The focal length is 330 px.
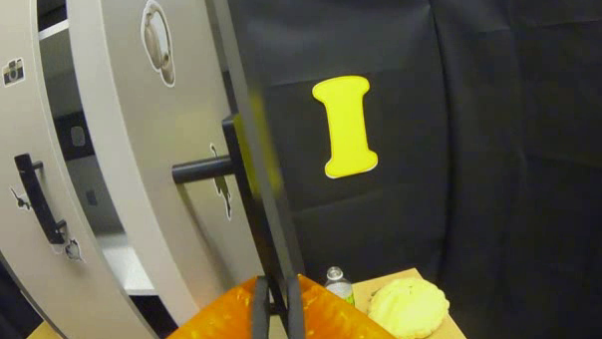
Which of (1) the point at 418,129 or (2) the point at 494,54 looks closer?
(2) the point at 494,54

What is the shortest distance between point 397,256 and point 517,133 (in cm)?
57.4

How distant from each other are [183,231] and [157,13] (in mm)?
125

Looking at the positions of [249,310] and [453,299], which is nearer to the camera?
[249,310]

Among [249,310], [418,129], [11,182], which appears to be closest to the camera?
[249,310]

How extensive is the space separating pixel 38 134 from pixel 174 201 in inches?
13.83

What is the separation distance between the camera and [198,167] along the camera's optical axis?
125 mm

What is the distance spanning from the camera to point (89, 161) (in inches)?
22.74

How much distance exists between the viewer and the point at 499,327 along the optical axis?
83.8 cm

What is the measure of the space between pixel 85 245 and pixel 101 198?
27.8 cm

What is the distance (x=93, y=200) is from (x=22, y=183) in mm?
322

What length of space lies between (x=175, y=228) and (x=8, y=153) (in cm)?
41.5

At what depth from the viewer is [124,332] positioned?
44.1 cm

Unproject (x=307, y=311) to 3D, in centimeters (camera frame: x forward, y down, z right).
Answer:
(10.7, 6.0, 0.3)

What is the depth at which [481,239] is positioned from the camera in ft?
2.905

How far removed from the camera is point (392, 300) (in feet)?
2.011

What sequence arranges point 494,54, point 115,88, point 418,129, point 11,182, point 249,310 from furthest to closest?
point 418,129 > point 494,54 > point 11,182 > point 249,310 > point 115,88

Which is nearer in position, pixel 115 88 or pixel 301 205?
pixel 115 88

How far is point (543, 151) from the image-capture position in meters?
0.632

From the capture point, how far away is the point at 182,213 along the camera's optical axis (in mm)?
128

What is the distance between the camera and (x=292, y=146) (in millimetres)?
788

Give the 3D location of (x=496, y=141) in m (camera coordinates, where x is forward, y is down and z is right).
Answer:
(0.762, -0.072, 0.547)

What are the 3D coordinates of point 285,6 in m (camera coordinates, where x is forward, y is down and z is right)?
(0.696, -0.459, -0.032)
